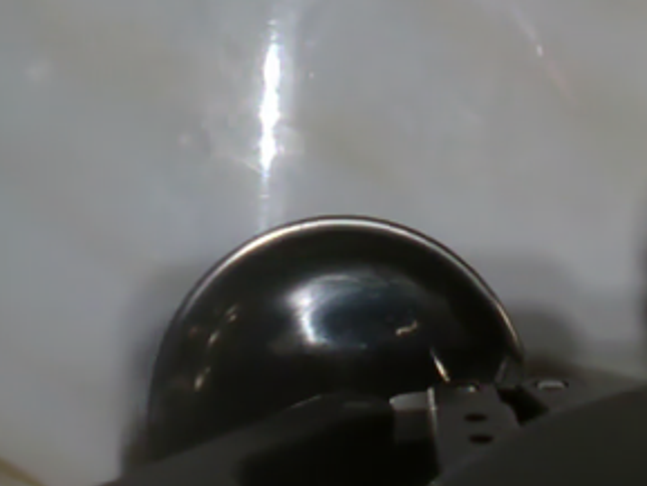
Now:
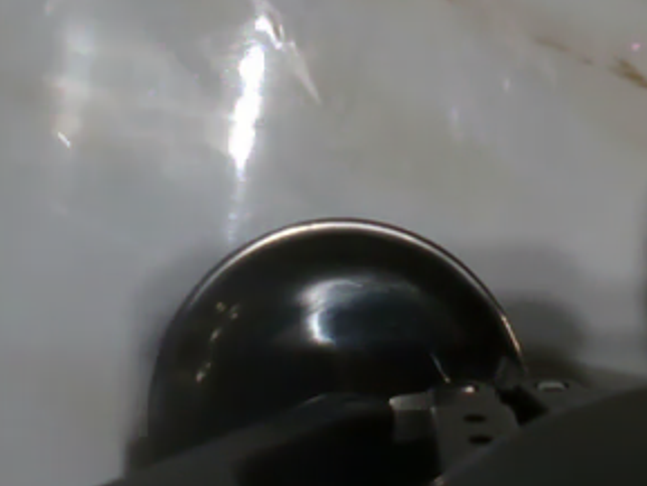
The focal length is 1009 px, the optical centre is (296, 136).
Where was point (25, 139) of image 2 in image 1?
[301, 166]
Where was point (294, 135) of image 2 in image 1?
[559, 148]
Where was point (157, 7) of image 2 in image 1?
[419, 30]
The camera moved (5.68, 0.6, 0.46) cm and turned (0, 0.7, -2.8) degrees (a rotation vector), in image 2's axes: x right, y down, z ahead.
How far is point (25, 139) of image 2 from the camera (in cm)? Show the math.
Match in image 1: (301, 166)
Lens distortion: small
Without the rotation = (301, 166) rotated by (0, -0.7, 2.8) degrees = (287, 166)
Disparity in x = 287 − 25 = 262 px
Pixels from centre = 287 − 296 = -9 px
Depth = (focal length × move right − pixels from centre × move ahead) / disparity = (1009 × 5.68 − (-9) × 0.46) / 262 = (5731.12 − (-4.14)) / 262 = 5735.26 / 262 = 21.9 cm
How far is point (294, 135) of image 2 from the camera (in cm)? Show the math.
Match in image 1: (559, 148)
Lens distortion: small
Without the rotation = (559, 148) rotated by (0, -0.7, 2.8) degrees = (545, 160)
Disparity in x = 545 − 294 = 251 px
Pixels from centre = 545 − 296 = 249 px
Depth = (focal length × move right − pixels from centre × move ahead) / disparity = (1009 × 5.68 − 249 × 0.46) / 251 = (5731.12 − 114.54) / 251 = 5616.58 / 251 = 22.4 cm
